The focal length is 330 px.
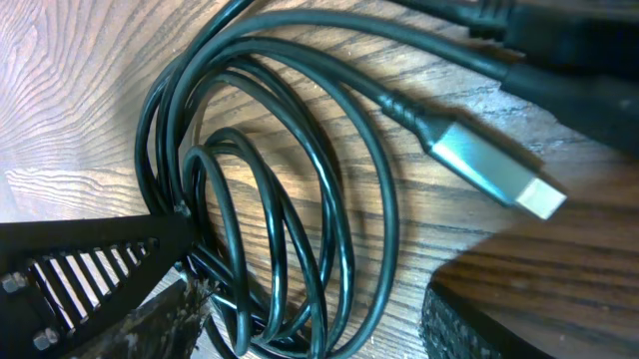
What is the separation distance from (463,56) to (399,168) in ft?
0.107

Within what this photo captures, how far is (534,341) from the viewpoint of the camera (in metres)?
0.081

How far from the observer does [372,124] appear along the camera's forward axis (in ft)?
0.307

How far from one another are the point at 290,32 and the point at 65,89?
24.4 centimetres

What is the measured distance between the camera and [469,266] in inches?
3.41

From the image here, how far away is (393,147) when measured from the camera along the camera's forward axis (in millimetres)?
91

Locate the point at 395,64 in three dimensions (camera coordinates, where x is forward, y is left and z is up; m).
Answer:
(0.085, -0.021, 0.030)

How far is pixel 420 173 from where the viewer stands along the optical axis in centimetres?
8.8

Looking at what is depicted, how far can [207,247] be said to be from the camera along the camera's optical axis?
15.5cm

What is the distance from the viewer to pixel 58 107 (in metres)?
0.278

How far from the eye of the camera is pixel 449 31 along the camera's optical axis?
7.5 cm

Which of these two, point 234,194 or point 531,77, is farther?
point 234,194

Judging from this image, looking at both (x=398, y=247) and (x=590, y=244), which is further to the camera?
(x=398, y=247)

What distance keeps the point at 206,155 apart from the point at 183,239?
0.176ft

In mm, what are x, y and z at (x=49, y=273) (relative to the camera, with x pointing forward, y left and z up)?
(112, 94, -34)

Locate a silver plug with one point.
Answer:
[488, 171]

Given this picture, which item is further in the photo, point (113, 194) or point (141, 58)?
point (113, 194)
